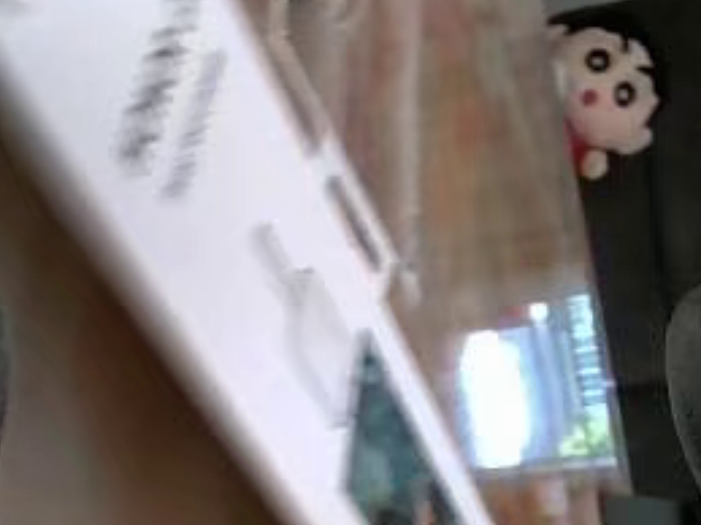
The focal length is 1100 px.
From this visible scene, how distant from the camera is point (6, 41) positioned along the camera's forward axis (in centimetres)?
10.4

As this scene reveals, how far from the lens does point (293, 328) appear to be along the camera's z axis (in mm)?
170

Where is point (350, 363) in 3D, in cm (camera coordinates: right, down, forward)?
(-0.1, 1.8, 19.6)

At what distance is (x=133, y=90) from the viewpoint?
130 mm

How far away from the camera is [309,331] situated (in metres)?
0.178

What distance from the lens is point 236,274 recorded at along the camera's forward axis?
15.1 centimetres

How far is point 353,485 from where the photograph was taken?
182 millimetres

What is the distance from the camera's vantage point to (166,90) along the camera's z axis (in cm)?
13.8

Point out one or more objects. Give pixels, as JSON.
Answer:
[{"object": "package", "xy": [228, 215]}]

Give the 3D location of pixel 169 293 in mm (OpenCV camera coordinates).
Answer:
(-22, 4, 128)

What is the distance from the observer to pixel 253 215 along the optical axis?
0.530ft
